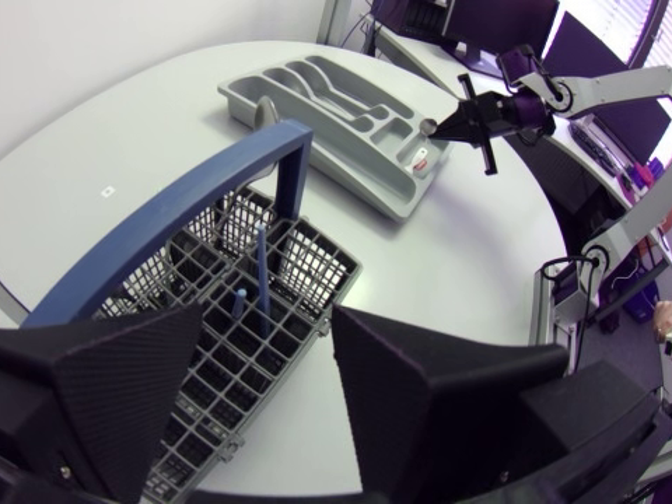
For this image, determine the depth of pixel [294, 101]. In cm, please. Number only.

47.8

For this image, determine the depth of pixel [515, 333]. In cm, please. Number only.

40.0

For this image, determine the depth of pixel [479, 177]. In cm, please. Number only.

58.9

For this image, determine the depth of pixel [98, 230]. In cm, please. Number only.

30.7

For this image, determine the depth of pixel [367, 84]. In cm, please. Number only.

58.6

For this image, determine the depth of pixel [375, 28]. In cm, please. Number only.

111.6

